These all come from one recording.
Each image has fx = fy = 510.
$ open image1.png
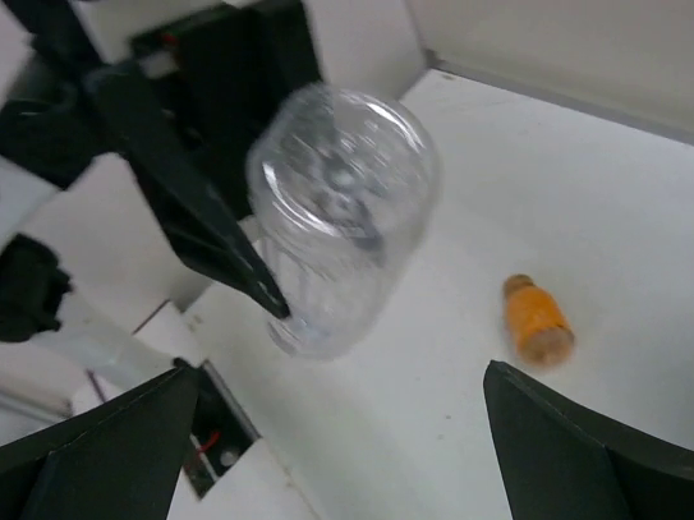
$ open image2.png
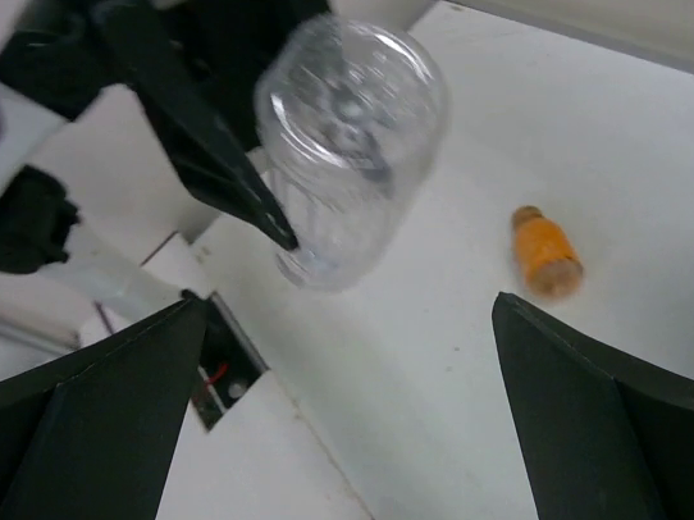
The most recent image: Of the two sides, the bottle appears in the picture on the right.
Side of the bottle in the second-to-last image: right.
